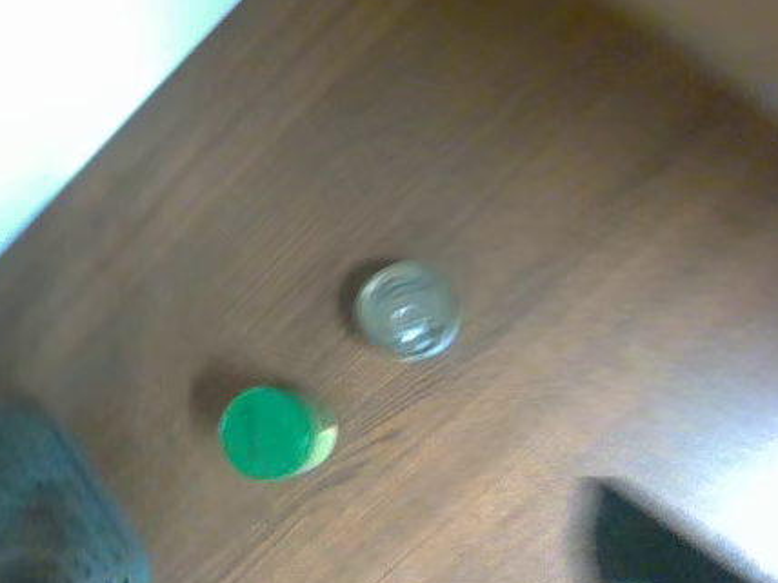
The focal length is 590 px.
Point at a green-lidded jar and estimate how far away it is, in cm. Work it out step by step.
Position in the image: (275, 431)
Edge pixels: (246, 474), (302, 398)
Size in pixels = sqrt((302 - 246)**2 + (474 - 398)**2) = 94 px
Real size ~ 6.7 cm
Distance = focal length * real size / size in pixels = 590 * 6.7 / 94 = 42.1 cm
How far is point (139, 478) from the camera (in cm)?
53.2
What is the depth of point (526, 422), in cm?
45.1
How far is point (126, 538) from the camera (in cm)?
50.9
